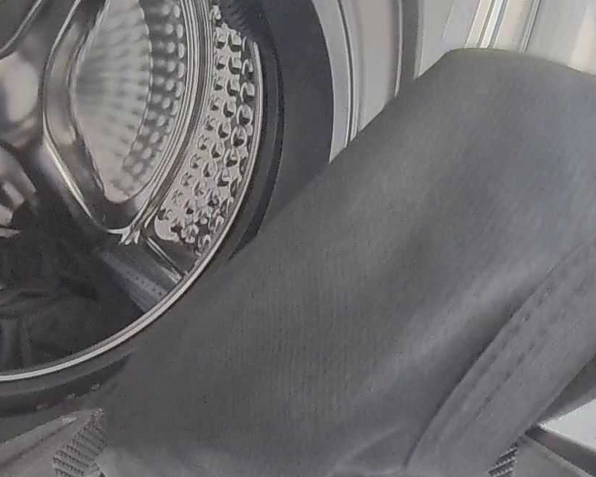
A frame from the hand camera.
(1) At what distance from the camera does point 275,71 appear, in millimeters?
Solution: 236
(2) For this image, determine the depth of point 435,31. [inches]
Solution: 9.9
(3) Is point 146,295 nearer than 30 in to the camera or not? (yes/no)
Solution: yes
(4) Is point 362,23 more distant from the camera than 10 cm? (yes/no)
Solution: yes
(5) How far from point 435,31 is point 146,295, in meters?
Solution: 0.375
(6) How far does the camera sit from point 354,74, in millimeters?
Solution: 213
